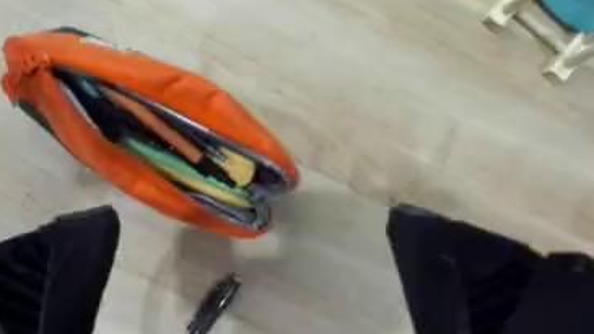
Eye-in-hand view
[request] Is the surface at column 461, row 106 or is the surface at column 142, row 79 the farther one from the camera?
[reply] The surface at column 461, row 106
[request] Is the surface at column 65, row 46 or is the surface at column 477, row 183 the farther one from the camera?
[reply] The surface at column 477, row 183
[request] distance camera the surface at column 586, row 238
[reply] Approximately 515 mm
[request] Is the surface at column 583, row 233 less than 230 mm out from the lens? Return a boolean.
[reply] False
